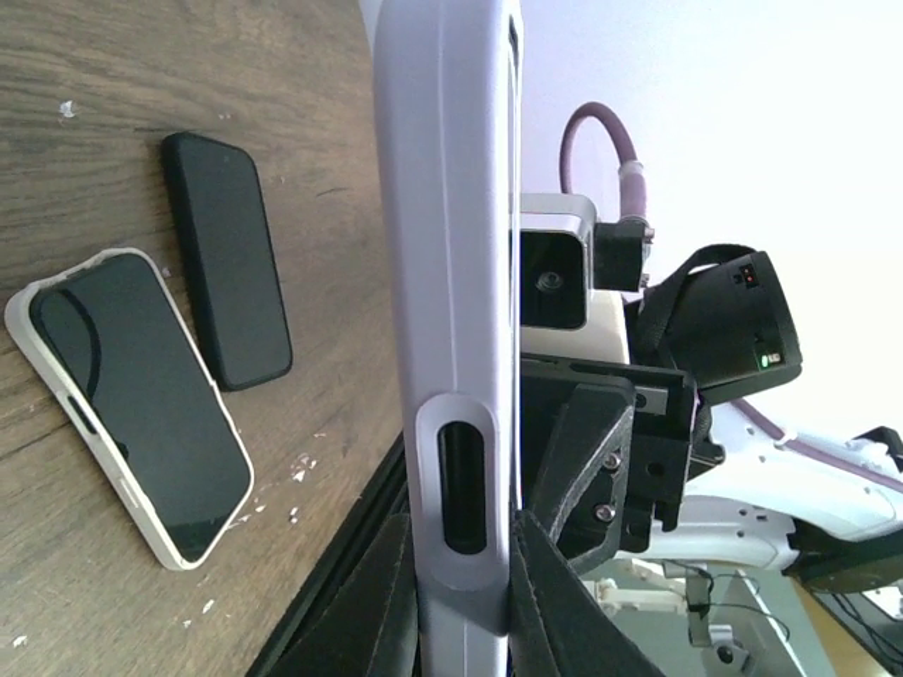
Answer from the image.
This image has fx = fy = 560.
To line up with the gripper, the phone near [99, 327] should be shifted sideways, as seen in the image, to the right.
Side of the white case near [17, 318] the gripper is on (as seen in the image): right
